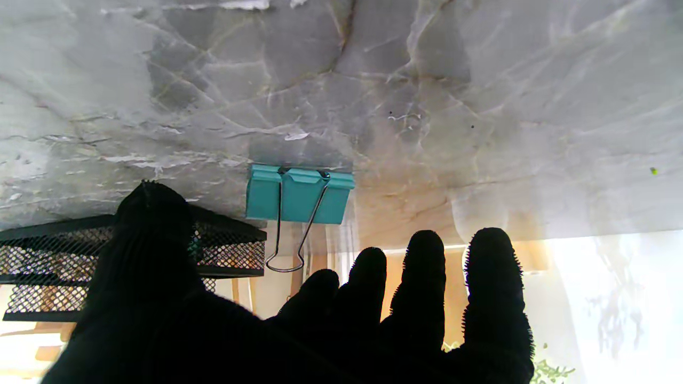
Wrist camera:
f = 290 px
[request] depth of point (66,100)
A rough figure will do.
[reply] 9 cm
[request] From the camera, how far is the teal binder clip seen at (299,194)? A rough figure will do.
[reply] 15 cm
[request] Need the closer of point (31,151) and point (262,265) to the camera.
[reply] point (31,151)
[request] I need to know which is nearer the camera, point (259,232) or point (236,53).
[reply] point (236,53)
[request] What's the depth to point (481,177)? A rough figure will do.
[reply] 16 cm
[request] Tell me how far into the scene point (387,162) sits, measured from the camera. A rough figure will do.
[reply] 14 cm
